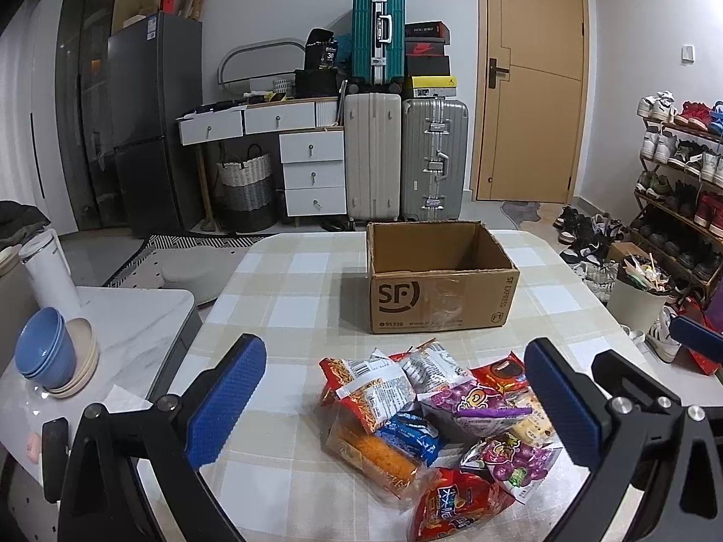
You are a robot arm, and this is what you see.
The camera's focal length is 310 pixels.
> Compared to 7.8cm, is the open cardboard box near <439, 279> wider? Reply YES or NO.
YES.
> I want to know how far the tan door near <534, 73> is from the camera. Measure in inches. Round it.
Roughly 83in.
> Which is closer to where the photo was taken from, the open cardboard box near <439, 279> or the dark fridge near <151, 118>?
I'd say the open cardboard box.
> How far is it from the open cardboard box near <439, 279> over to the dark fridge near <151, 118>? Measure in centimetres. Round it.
Estimated: 214cm.
